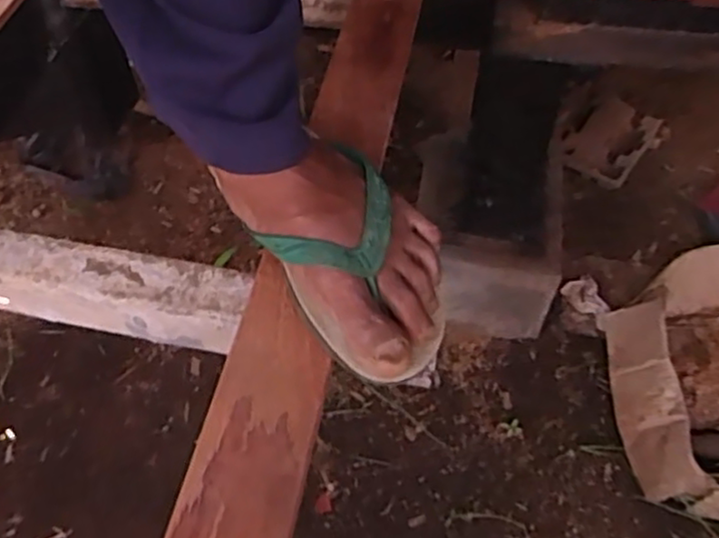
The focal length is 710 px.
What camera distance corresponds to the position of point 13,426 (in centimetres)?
117.1

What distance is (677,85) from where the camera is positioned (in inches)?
57.41

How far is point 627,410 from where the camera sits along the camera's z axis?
1098 millimetres

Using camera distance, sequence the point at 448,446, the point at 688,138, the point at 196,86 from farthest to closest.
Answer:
the point at 688,138, the point at 448,446, the point at 196,86

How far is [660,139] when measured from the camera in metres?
1.442

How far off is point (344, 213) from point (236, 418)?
139 mm

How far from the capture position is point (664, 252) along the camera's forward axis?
129.2cm

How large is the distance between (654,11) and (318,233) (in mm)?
459

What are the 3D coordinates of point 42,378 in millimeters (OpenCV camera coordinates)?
(-556, 192, 1223)

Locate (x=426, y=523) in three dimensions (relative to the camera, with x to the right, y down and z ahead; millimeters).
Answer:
(89, 357, 1083)

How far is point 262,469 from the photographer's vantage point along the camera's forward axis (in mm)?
408

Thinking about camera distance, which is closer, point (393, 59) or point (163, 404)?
point (393, 59)

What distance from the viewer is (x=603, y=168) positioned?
55.28 inches

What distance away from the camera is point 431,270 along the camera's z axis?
0.461 metres

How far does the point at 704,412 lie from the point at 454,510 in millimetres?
396

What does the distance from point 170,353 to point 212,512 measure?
88.9 cm

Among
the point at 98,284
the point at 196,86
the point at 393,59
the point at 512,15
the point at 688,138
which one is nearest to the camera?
the point at 196,86

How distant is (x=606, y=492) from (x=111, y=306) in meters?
0.845

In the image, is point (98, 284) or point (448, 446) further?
point (448, 446)

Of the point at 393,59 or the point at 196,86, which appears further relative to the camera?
the point at 393,59

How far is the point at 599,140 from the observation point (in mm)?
1445

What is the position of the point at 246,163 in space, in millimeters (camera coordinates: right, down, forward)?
(-73, -67, 447)

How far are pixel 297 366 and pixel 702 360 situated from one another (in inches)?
34.98
